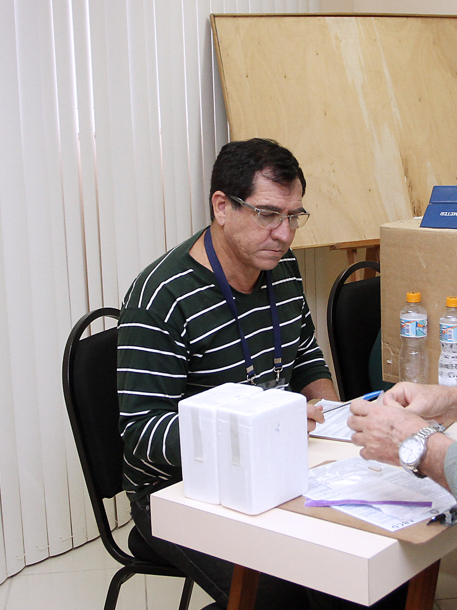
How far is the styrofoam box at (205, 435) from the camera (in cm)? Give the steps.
Endpoints: (230, 383), (186, 497)
Real span ≈ 20.0 cm
Apparent span = sqrt((230 - 186)^2 + (497 - 383)^2) = 122 px
Focal length ≈ 830 px
Distance from the camera = focal length * real span / apparent span = 830 * 20.0 / 122 = 136.1 cm
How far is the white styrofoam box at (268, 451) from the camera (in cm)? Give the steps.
Endpoints: (263, 391), (263, 512)
Real span ≈ 19.3 cm
Apparent span = 512 - 391 = 121 px
Distance from the camera = focal length * real span / apparent span = 830 * 19.3 / 121 = 132.4 cm
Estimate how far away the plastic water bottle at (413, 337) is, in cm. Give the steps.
Endpoints: (413, 291), (413, 382)
Real span ≈ 25.3 cm
Apparent span = 382 - 291 = 91 px
Distance from the camera = focal length * real span / apparent span = 830 * 25.3 / 91 = 230.8 cm
